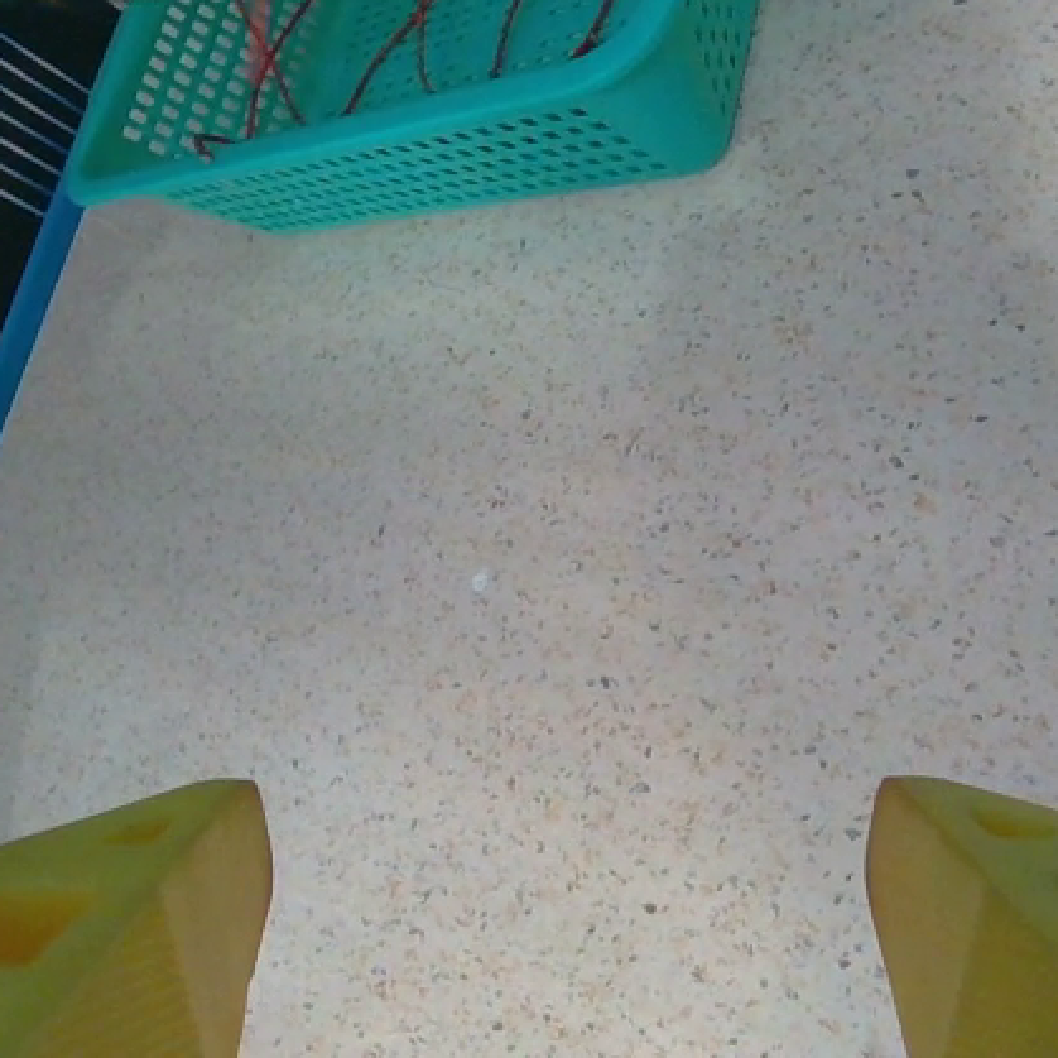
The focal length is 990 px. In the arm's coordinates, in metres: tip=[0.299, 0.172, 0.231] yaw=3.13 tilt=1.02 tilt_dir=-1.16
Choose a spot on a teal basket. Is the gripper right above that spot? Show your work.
Teal basket: pixel (501, 122)
Going straight down, the gripper lands at: (1022, 881)
Error right in the picture ≈ -0.099 m
Error up in the picture ≈ 0.231 m
Picture right, in the arm's axes = (cos(yaw), sin(yaw)) = (cos(3.13), sin(3.13)) = (-1.000, 0.012)
Picture up, in the arm's axes = (-sin(yaw), cos(yaw)) = (-0.012, -1.000)
Move = error right · picture right + error up · picture up = -0.099 · (-1.000, 0.012) + 0.231 · (-0.012, -1.000) = (0.096, -0.232) m
New position = tip + move = (0.299, 0.172) + (0.096, -0.232) = (0.395, -0.060) m
Length of the move = √(0.096² + (-0.232)²) = 0.251 m
Lined up (within 0.02 m)? 0.251 ≥ 0.02, so no
